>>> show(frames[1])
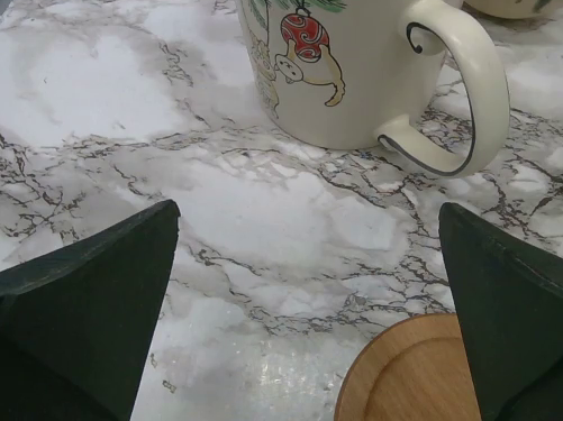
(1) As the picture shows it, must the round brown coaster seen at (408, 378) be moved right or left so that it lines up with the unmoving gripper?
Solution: Left
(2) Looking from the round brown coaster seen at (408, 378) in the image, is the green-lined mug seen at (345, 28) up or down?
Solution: Up
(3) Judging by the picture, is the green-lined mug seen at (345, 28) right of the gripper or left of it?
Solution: Right
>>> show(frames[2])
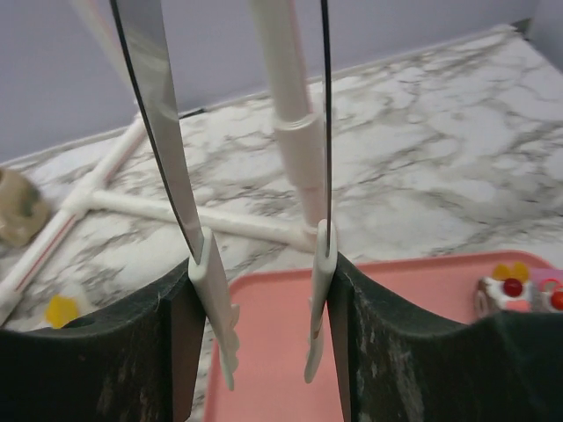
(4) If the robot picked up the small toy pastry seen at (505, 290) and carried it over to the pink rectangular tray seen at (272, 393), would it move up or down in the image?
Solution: Down
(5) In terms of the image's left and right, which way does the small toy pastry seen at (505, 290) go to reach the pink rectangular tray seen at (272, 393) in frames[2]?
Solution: Left
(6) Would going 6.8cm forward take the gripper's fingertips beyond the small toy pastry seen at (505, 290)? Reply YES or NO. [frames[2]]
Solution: YES
